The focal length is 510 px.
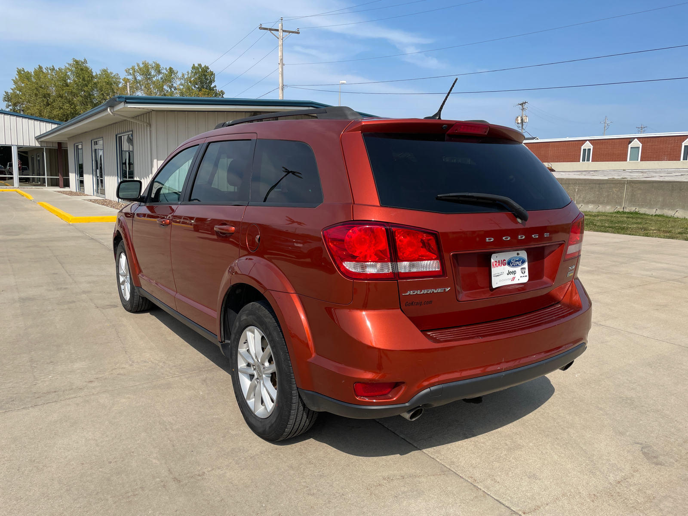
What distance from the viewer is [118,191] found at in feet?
15.9

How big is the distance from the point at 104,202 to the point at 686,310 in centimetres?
2245

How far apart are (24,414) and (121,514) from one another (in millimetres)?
1345

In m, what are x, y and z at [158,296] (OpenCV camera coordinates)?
(-1.62, 0.34, 4.47)

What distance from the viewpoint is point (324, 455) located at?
2.81 metres

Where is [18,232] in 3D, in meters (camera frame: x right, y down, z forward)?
(-7.72, -0.61, 12.17)

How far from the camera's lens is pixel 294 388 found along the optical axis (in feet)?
8.64

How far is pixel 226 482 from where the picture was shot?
2.53 meters

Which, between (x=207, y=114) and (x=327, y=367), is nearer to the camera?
(x=327, y=367)

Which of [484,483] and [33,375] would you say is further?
[33,375]

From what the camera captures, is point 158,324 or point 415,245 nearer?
point 415,245

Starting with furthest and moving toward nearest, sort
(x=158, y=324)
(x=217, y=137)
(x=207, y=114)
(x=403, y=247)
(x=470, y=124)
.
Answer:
(x=207, y=114) → (x=158, y=324) → (x=217, y=137) → (x=470, y=124) → (x=403, y=247)

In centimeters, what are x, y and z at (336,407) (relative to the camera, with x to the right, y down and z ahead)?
(-4, 70, 242)

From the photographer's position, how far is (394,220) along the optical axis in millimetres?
2293

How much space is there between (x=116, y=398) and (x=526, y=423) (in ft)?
8.77

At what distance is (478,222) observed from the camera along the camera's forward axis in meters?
2.46

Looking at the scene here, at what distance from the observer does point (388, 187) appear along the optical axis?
7.86ft

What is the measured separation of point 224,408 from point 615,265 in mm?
7693

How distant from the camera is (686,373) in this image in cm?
404

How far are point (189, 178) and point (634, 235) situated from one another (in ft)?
43.5

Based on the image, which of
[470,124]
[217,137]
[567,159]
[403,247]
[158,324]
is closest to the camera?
[403,247]

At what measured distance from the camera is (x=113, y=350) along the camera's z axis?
4.33 metres

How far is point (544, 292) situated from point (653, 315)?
12.2 feet
